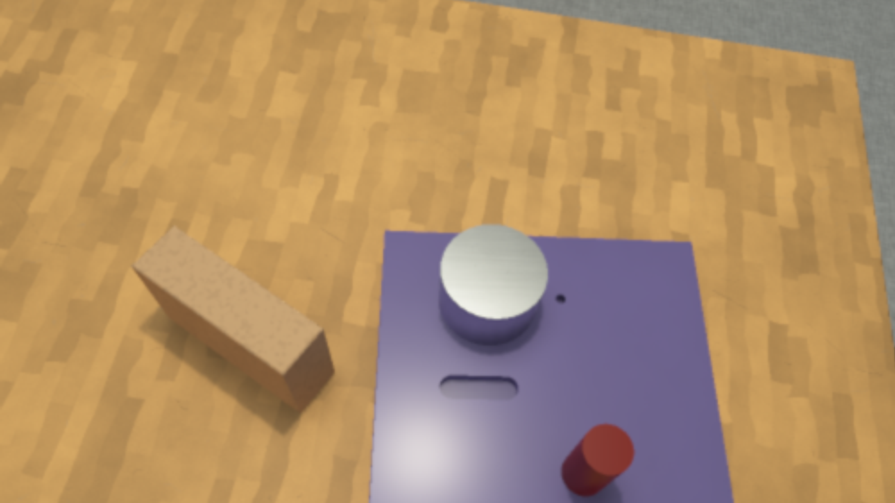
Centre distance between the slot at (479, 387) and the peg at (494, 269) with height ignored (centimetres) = 4.8cm
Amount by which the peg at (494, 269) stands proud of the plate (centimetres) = 3.2cm
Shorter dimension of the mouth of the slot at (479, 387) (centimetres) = 1.2cm
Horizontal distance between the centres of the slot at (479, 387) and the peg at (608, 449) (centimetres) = 6.4cm
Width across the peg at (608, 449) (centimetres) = 2.1cm
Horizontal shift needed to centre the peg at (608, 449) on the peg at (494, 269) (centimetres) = 9.9cm
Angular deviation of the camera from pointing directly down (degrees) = 31°
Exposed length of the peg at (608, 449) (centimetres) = 4.5cm
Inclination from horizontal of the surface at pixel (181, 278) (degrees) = 0°
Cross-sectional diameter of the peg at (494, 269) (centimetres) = 5.1cm
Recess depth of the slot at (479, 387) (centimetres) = 0.6cm
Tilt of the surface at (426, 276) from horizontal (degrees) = 0°
